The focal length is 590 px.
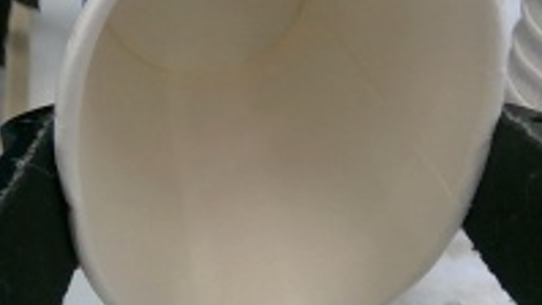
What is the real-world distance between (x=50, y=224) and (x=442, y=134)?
6.9 centimetres

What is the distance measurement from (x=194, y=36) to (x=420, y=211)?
8.1 centimetres

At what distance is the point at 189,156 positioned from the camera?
140 mm

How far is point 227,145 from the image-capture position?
14.7cm

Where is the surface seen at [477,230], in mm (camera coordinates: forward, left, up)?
(108, -37, -14)

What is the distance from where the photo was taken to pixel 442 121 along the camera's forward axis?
0.355 ft

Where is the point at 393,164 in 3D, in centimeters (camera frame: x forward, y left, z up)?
(12.1, -2.4, -0.3)

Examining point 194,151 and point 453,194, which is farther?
point 194,151

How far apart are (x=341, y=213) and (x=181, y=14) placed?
0.069 m

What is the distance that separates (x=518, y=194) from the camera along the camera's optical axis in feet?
0.313

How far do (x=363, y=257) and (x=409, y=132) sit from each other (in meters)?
0.026

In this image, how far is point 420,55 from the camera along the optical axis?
0.110 metres

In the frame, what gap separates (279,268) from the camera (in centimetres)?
12.1

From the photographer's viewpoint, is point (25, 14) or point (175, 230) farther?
point (25, 14)

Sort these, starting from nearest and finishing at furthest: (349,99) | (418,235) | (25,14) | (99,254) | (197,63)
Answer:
1. (99,254)
2. (418,235)
3. (349,99)
4. (197,63)
5. (25,14)

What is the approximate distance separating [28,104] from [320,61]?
0.226 metres

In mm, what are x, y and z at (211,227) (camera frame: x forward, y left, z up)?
(124, 13, -16)

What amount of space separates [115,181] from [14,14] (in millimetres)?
337

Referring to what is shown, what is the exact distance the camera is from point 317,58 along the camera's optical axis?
15.0 cm

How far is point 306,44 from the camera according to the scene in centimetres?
15.5

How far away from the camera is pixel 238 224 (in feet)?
0.419

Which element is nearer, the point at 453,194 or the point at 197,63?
the point at 453,194

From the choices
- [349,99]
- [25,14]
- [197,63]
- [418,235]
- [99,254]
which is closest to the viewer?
[99,254]
